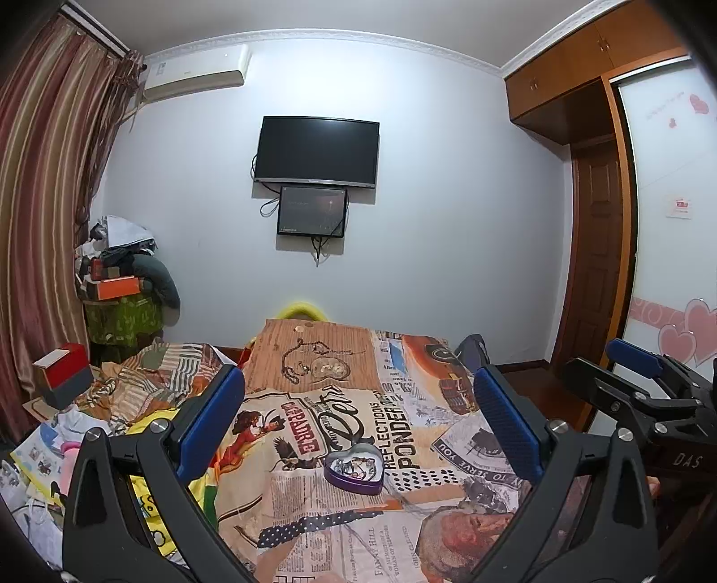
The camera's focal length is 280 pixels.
<question>What's the camera's distance to pixel column 276, row 136?
1) 0.65 m
2) 0.97 m
3) 1.44 m
4) 2.15 m</question>
<answer>3</answer>
<question>How far away from the viewer does pixel column 563, row 192 sit?
1) 1.18 m
2) 1.83 m
3) 2.82 m
4) 4.36 m</question>
<answer>2</answer>
<question>How much is the distance from pixel column 343, row 260 to pixel column 432, row 292?
1) 0.63 m
2) 1.82 m
3) 3.10 m
4) 1.07 m</question>
<answer>1</answer>
<question>Is it pixel column 442, row 225 or pixel column 223, row 420 that's closer to the camera?
1) pixel column 442, row 225
2) pixel column 223, row 420</question>
<answer>2</answer>
<question>Report the depth value at pixel column 432, row 292.
1) 1.81 m
2) 0.99 m
3) 3.30 m</question>
<answer>1</answer>
<question>What is the distance between the camera and pixel column 343, row 260?
1) 0.88 m
2) 1.70 m
3) 0.46 m
4) 3.29 m</question>
<answer>2</answer>
<question>how far is it pixel column 276, row 136 to pixel column 442, row 225
1) 1.21 m
2) 0.50 m
3) 0.78 m
4) 1.89 m</question>
<answer>1</answer>
<question>Please estimate how far pixel column 442, row 222 lies from pixel column 563, row 192.
1) 0.66 m
2) 1.31 m</question>
<answer>2</answer>
